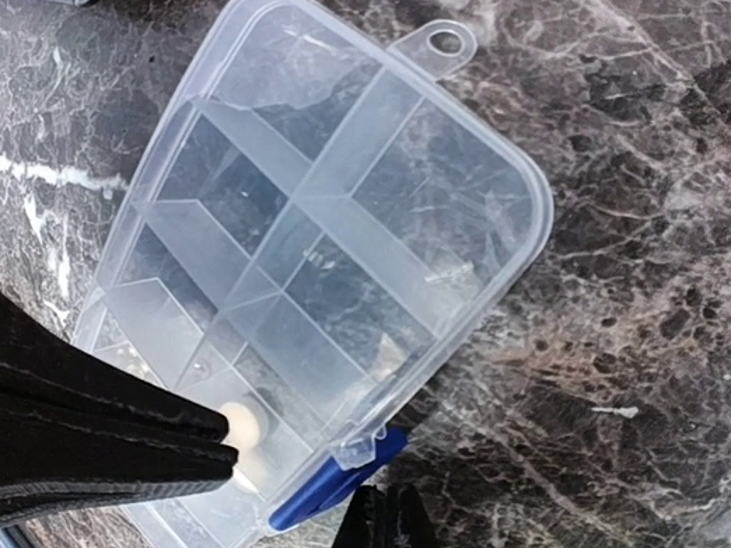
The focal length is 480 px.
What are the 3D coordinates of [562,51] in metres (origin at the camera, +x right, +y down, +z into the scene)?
(0.033, -0.038, 0.070)

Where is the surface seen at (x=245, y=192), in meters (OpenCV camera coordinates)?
(-0.026, -0.017, 0.100)

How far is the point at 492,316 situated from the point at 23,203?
16.5 cm

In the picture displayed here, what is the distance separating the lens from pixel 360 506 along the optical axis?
8.2 cm

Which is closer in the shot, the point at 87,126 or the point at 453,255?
the point at 453,255

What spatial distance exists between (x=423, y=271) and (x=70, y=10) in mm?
144

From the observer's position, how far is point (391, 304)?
0.295 ft

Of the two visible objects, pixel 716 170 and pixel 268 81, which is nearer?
pixel 716 170

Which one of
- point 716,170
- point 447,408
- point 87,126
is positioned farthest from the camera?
point 87,126

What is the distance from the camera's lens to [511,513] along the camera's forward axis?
0.284ft

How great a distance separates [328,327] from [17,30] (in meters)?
0.175

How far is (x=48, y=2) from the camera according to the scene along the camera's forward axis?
129 millimetres

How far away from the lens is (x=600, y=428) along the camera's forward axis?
7.7 centimetres

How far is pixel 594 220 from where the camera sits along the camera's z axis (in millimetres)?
73

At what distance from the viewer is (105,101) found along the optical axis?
118mm

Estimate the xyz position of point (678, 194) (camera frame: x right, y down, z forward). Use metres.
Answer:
(0.051, -0.013, 0.066)

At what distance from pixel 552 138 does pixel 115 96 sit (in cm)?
11.3

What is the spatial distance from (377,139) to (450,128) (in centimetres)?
1.4

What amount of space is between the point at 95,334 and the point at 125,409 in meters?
0.071

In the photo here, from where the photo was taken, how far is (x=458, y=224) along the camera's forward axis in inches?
3.25

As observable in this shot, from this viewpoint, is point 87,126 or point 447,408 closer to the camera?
point 447,408

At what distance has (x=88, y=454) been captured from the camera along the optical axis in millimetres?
56

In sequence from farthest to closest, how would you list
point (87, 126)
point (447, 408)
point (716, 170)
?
point (87, 126)
point (447, 408)
point (716, 170)
